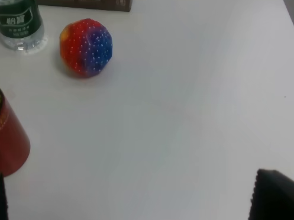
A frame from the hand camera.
the bottle at column 10, row 4 alignment move from the tool axis - Left by 13.7 cm and up by 2.3 cm
end effector advance needed to reach the ball at column 86, row 47 - 31.7 cm
gripper advance to level with the bottle at column 10, row 4 - 35.0 cm
the ball at column 86, row 47 L/R of the gripper - Left
